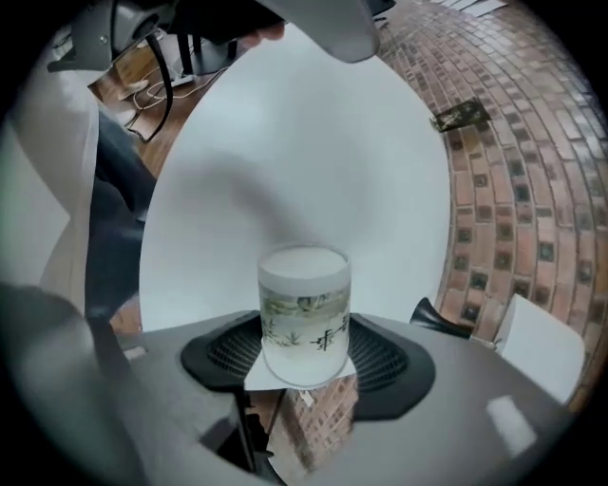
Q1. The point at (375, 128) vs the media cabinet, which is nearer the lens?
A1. not in frame

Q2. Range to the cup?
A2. approx. 76 millimeters

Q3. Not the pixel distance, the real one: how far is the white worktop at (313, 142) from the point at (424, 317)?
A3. approx. 399 millimeters

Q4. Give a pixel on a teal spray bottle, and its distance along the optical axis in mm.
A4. not found

